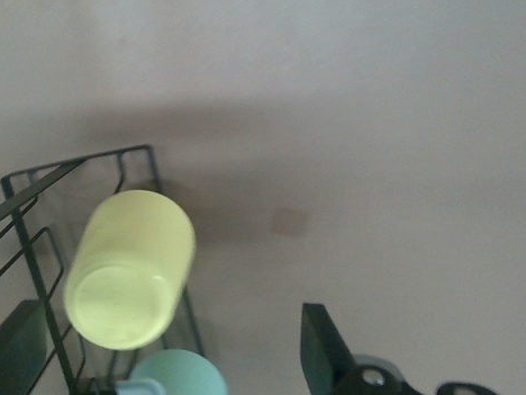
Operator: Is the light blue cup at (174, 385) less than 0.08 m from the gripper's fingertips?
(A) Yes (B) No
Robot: B
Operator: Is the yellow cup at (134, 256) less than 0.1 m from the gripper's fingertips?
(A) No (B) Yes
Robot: B
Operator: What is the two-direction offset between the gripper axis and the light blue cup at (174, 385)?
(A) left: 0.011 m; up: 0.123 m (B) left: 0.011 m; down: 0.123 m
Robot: B
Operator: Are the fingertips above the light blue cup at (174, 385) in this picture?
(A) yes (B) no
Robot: A
